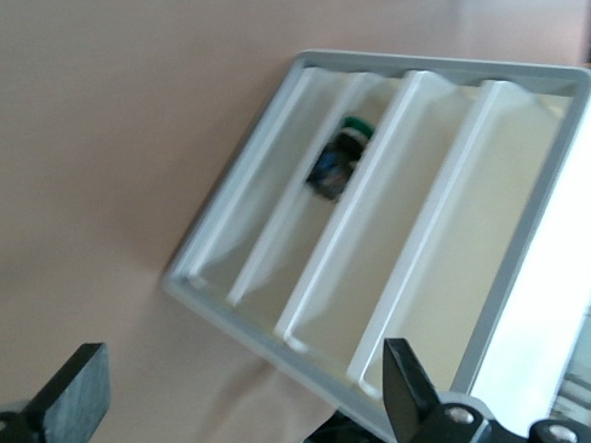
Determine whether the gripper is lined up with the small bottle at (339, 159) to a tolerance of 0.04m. no
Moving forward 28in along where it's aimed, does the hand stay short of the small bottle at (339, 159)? no
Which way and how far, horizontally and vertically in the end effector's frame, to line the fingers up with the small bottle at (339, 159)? right 0.069m; up 0.052m
